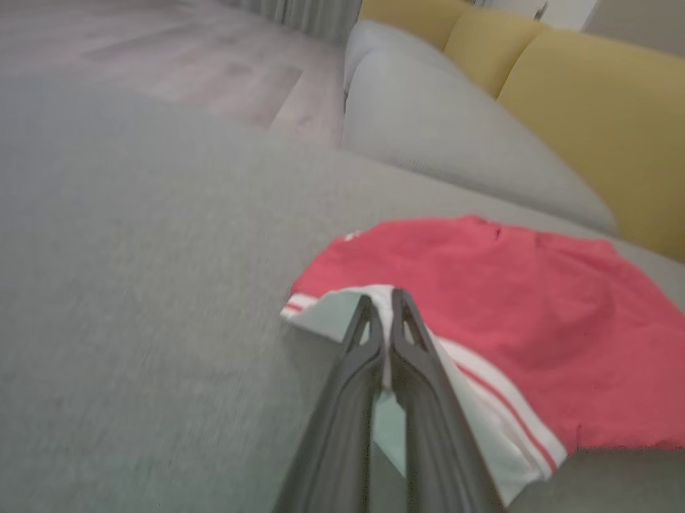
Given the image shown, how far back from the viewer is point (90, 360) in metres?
0.15

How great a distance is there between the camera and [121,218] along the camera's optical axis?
0.21m

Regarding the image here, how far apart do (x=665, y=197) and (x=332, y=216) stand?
0.75 m

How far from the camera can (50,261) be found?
0.18 meters

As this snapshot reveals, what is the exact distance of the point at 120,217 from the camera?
0.709ft

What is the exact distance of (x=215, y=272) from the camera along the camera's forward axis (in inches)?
7.90

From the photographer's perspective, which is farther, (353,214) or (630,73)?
(630,73)

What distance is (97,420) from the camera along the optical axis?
136 mm

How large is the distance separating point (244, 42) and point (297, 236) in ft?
8.04

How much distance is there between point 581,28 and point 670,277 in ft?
5.45

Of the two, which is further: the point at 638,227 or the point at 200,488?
the point at 638,227

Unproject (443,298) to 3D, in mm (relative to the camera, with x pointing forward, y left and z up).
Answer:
(179, -53, -22)

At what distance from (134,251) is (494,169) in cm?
59.0

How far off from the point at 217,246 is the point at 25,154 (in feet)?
0.48

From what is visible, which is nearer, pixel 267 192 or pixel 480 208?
pixel 267 192

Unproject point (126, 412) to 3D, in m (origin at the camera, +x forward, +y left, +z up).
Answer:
(0.140, 0.084, -0.061)

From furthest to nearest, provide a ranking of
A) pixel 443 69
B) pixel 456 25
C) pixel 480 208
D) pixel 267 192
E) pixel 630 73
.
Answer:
pixel 456 25 → pixel 443 69 → pixel 630 73 → pixel 480 208 → pixel 267 192

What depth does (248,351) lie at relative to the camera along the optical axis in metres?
0.17

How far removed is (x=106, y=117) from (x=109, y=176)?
10.4cm

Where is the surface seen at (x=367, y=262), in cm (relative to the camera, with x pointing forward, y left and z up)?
(20.1, -1.4, -0.3)

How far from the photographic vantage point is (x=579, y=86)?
37.95 inches

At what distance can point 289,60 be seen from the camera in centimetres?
223.4

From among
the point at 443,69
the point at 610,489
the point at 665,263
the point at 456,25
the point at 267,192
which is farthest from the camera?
the point at 456,25
